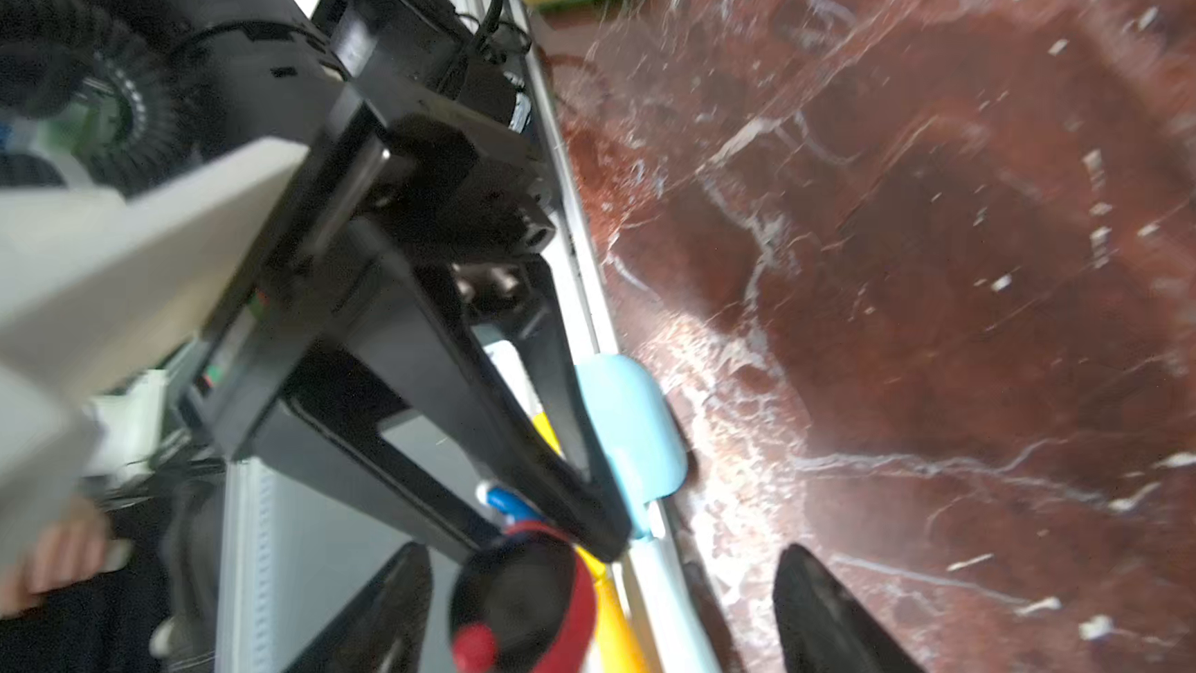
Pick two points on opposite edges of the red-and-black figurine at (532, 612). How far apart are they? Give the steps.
Real size ≈ 2.7 cm
Edges: (449, 612), (596, 612)
Size in pixels = 596 - 449 = 147 px
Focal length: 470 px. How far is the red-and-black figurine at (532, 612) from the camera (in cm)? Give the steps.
Distance = focal length * real size / size in pixels = 470 * 2.7 / 147 = 8.6 cm
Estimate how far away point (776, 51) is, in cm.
27.4
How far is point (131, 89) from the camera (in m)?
0.106
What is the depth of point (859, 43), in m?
0.247
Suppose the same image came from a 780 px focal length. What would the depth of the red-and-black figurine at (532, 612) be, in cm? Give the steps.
Distance = focal length * real size / size in pixels = 780 * 2.7 / 147 = 14.3 cm
